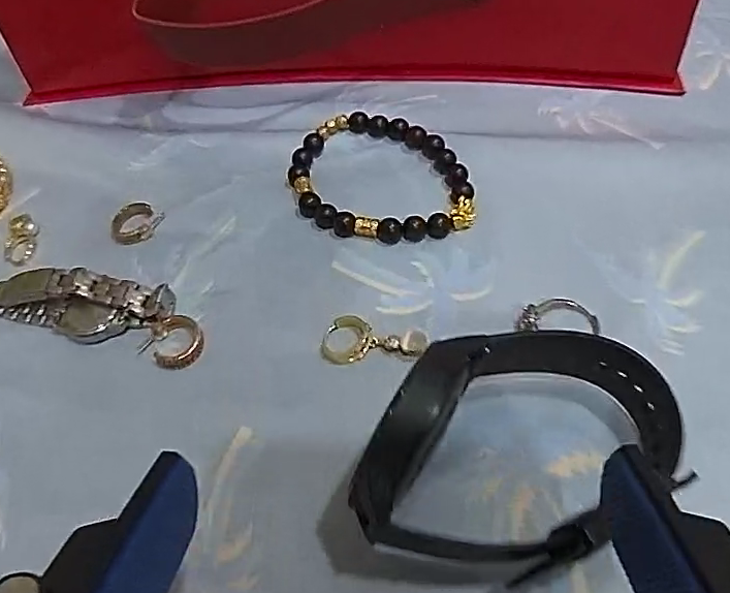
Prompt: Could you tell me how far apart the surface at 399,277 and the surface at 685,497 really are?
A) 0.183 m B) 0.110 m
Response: B) 0.110 m

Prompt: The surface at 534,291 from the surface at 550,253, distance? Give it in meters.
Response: 0.017 m

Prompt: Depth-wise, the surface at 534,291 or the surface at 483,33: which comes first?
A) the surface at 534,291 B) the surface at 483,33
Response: A) the surface at 534,291

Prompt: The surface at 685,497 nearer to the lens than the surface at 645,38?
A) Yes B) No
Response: A) Yes

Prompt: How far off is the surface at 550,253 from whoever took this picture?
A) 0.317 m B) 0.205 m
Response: B) 0.205 m

